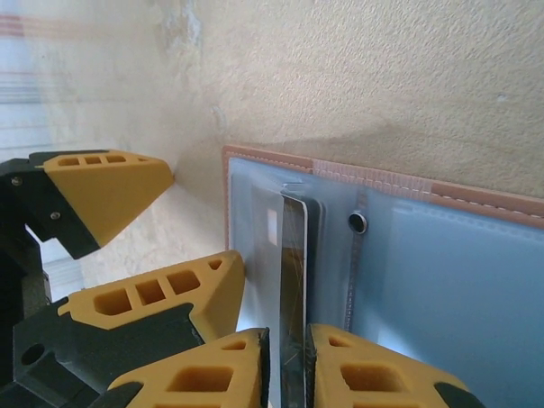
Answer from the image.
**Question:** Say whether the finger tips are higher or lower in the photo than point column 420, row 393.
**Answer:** higher

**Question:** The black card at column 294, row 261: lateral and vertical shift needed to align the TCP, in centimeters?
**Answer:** right: 0.2 cm / up: 0.6 cm

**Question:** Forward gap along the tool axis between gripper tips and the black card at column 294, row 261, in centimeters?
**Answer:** 2.8 cm

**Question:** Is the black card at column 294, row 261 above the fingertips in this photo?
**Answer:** yes

